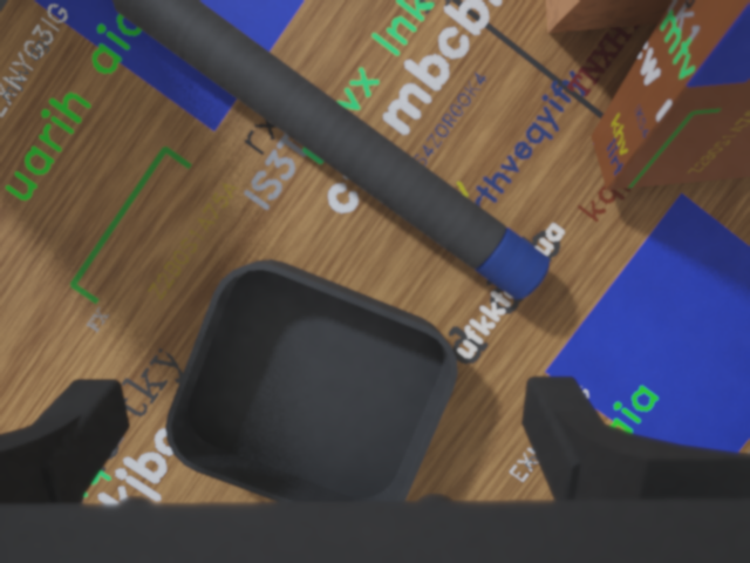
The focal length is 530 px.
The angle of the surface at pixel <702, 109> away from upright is 27°.
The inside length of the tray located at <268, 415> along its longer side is 6.1 centimetres.
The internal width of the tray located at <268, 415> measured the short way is 5.3 centimetres.
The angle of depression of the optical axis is 84°.
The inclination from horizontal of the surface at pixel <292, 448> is 0°.
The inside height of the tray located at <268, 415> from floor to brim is 1.3 centimetres.
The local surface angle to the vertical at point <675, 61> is 0°.
